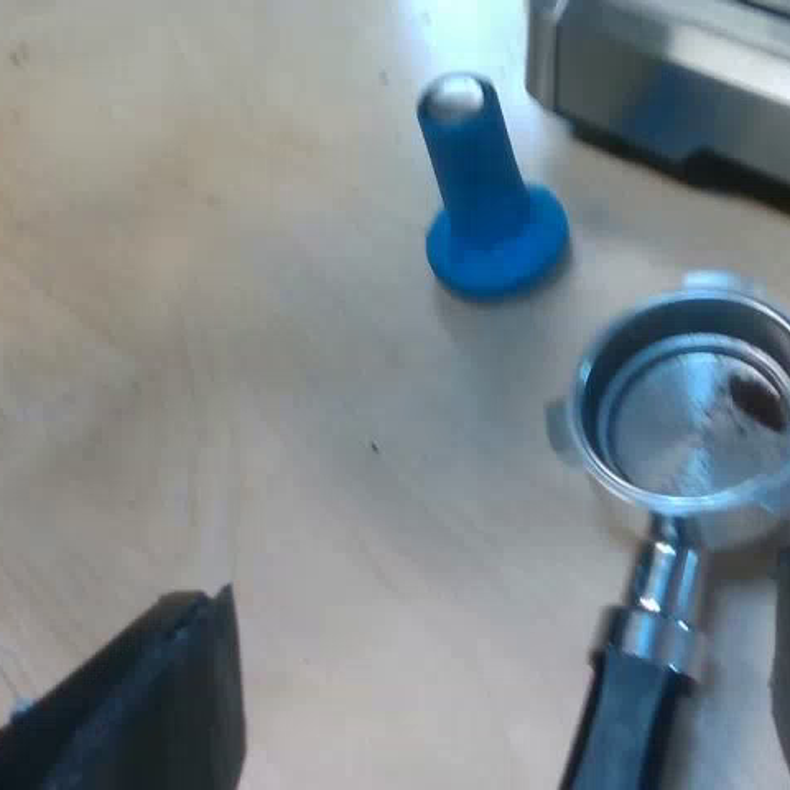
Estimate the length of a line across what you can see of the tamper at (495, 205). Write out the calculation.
Real size ~ 7.0 cm
Endpoints: (486, 78), (502, 298)
Size in pixels = sqrt((502 - 486)**2 + (298 - 78)**2) = 221 px
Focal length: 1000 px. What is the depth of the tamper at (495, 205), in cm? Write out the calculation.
Depth = focal length * real size / size in pixels = 1000 * 7.0 / 221 = 31.7 cm
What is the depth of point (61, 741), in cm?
7.5
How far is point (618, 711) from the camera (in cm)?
22.4
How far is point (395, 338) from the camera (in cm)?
34.9
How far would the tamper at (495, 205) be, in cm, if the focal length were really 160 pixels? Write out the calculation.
Depth = focal length * real size / size in pixels = 160 * 7.0 / 221 = 5.1 cm
